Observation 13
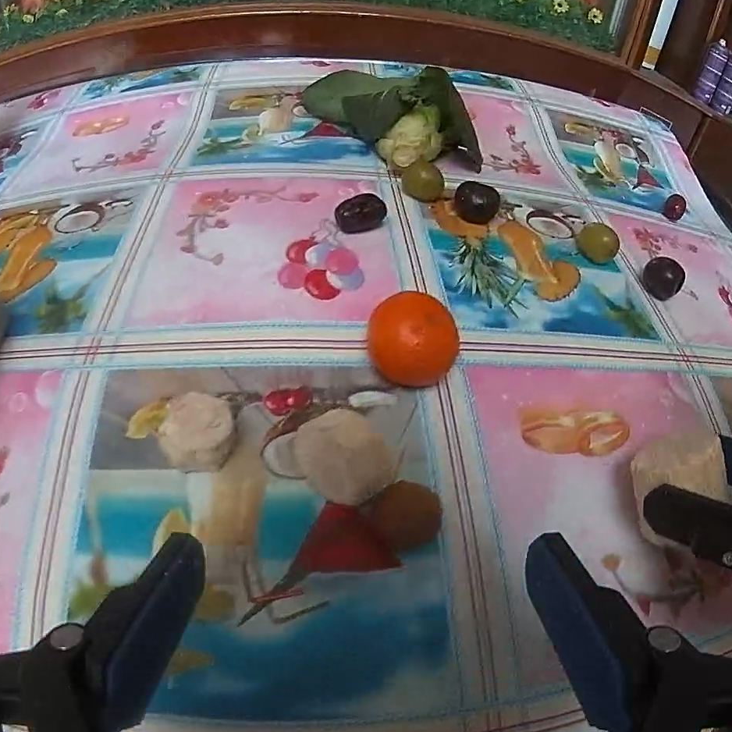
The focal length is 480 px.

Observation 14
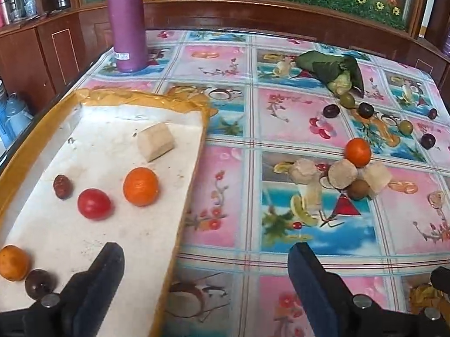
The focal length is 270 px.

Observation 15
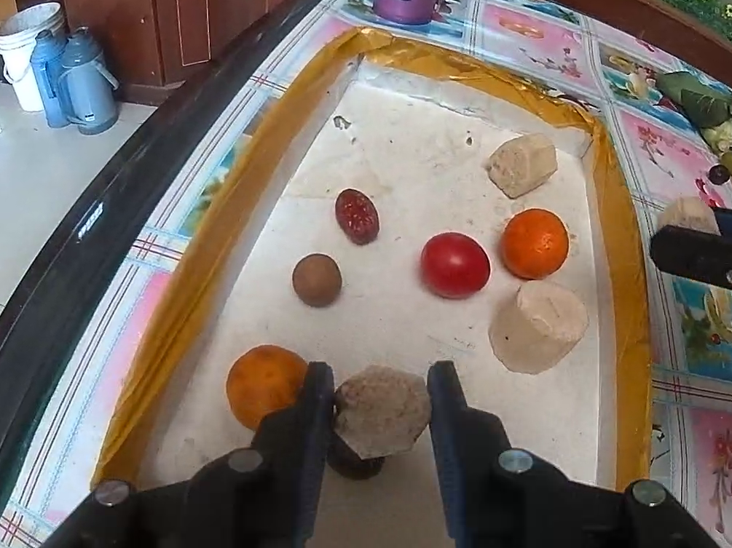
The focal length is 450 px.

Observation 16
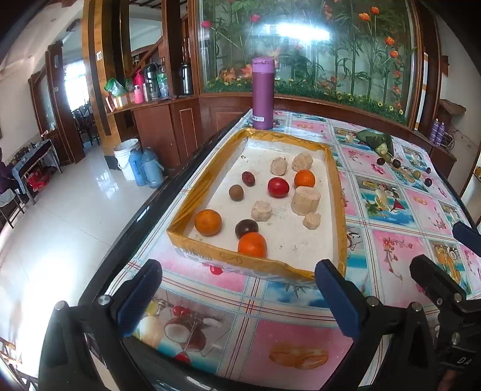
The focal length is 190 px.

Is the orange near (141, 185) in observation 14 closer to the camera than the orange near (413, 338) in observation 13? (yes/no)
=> No.
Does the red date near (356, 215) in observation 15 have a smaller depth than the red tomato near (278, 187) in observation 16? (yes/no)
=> Yes.
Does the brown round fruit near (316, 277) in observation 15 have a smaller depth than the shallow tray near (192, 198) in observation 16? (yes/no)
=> Yes.
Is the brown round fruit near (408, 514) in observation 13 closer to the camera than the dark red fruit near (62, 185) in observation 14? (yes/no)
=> Yes.
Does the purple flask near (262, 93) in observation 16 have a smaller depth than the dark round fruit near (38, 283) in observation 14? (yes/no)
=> No.
